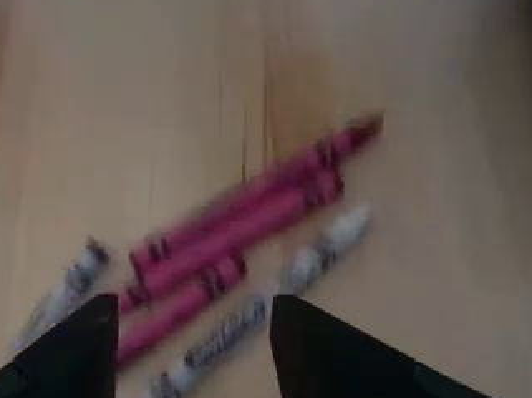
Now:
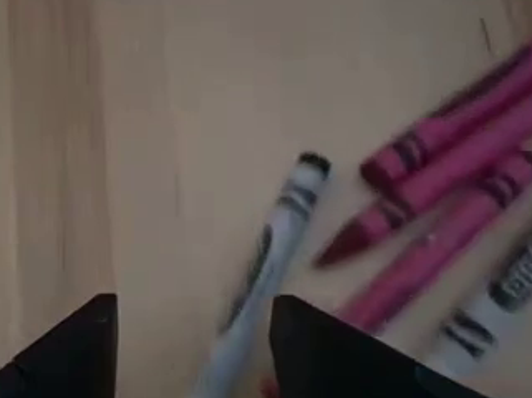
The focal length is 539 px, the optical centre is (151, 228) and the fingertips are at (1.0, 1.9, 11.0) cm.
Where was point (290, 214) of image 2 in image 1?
[66, 285]
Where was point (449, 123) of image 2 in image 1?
[186, 229]
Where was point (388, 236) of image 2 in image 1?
[131, 311]
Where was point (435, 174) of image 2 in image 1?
[168, 268]
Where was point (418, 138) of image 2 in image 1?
[163, 239]
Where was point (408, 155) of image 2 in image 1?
[155, 250]
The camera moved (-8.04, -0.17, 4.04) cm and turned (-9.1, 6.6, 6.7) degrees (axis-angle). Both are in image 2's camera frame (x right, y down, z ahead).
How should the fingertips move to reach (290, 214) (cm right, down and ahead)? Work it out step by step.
Match in image 1: (66, 285)
Lens distortion: small
Without the rotation = (66, 285) rotated by (9.1, -6.6, -6.7) degrees = (4, 213)
Disparity in x = 4 − 290 = -286 px
Pixels from centre = 4 − 151 = -147 px
Depth = (focal length × move right − pixels from centre × move ahead) / disparity = (539 × (-8.04) − (-147) × 4.04) / (-286) = (-4333.56 − (-593.88)) / (-286) = -3739.68 / (-286) = 13.1 cm
Right of the camera = (x − centre x) × depth / focal length = (290 − 151) × 13.1 / 539 = 3.4 cm
Down from the camera = (y − centre y) × depth / focal length = (214 − 228) × 13.1 / 539 = -0.3 cm
Offset = (right, down, depth) − fingertips = (3.4, -0.3, 13.1) − (1.0, 1.9, 11.0) = (2.4, -2.2, 2.1) cm
Between the fingers? no
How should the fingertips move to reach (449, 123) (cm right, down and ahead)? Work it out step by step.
Match in image 1: (186, 229)
Lens distortion: small
Without the rotation = (186, 229) rotated by (9.1, -6.6, -6.7) degrees = (119, 142)
Disparity in x = 119 − 449 = -330 px
Pixels from centre = 119 − 151 = -32 px
Depth = (focal length × move right − pixels from centre × move ahead) / disparity = (539 × (-8.04) − (-32) × 4.04) / (-330) = (-4333.56 − (-129.28)) / (-330) = -4204.28 / (-330) = 12.7 cm
Right of the camera = (x − centre x) × depth / focal length = (449 − 151) × 12.7 / 539 = 7.0 cm
Down from the camera = (y − centre y) × depth / focal length = (123 − 228) × 12.7 / 539 = -2.5 cm
Offset = (right, down, depth) − fingertips = (7.0, -2.5, 12.7) − (1.0, 1.9, 11.0) = (6.0, -4.4, 1.7) cm
Between the fingers? no
